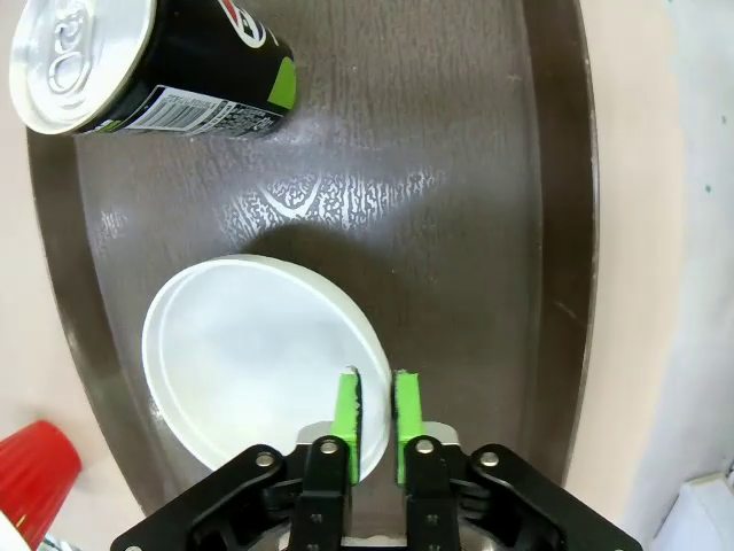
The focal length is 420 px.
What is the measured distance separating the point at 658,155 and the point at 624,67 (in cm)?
4.8

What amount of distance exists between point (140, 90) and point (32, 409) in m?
0.35

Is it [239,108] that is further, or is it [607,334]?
[607,334]

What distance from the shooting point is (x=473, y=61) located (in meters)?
0.17

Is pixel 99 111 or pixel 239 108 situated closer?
pixel 99 111

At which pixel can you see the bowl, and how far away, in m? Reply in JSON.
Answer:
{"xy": [252, 356], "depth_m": 0.175}

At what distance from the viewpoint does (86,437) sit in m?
0.27

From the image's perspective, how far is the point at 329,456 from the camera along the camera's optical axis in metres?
0.10

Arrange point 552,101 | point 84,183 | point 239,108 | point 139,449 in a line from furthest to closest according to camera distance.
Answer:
point 139,449 > point 84,183 > point 552,101 > point 239,108

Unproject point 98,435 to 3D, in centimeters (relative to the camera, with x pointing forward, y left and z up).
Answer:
(26.5, 21.8, -12.0)

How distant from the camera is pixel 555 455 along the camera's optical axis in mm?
207

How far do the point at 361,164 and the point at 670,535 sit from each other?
2.19 meters

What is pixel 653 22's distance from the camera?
0.484 feet

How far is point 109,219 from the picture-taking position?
0.20m

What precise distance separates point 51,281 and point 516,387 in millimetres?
272

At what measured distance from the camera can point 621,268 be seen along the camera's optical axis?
189mm

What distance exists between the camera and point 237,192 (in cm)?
19.3

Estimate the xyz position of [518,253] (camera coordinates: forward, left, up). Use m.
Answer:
(0.191, -0.070, 0.015)
